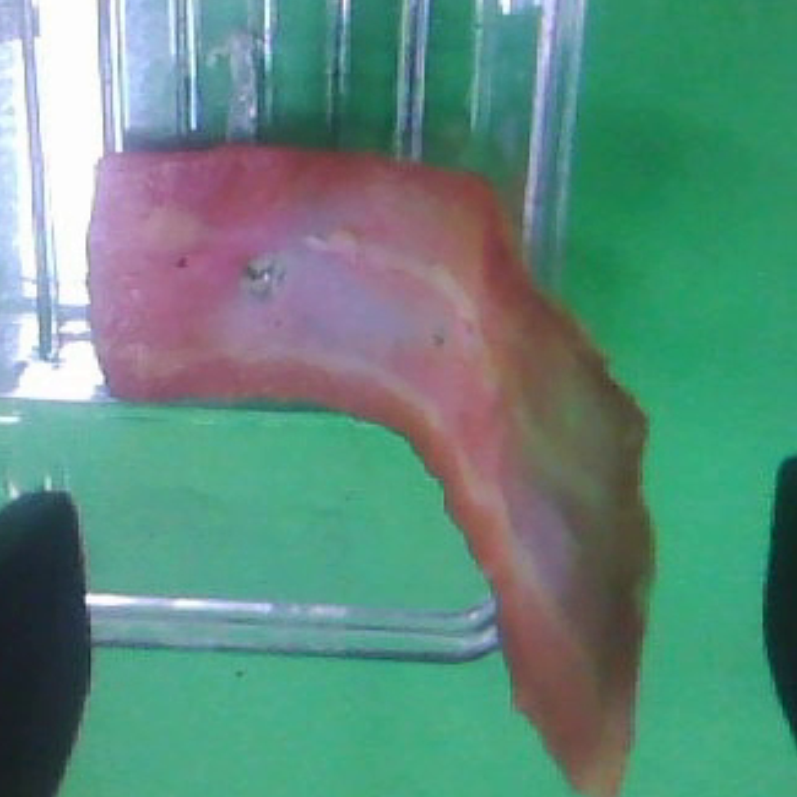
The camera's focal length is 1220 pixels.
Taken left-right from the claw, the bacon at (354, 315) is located 0.6 centimeters to the left.
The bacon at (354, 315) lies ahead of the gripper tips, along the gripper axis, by 6.7 centimeters.
